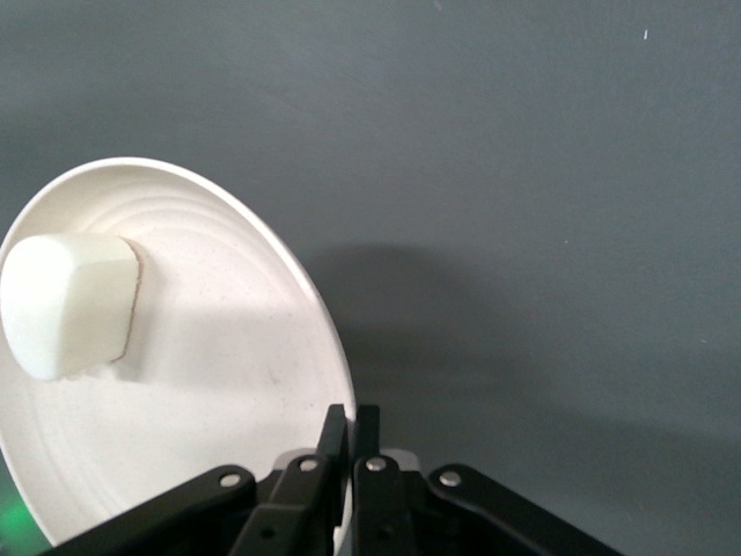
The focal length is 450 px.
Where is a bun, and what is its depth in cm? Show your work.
Pixel: (67, 305)
Edge pixels: (70, 234), (70, 375)
Apparent size = 375 - 234 = 141 px
Real size ≈ 5.8 cm
Distance = focal length × real size / apparent size = 450 × 5.8 / 141 = 18.5 cm
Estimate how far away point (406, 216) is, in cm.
27.7
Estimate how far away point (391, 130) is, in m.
0.271
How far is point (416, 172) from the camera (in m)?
0.271
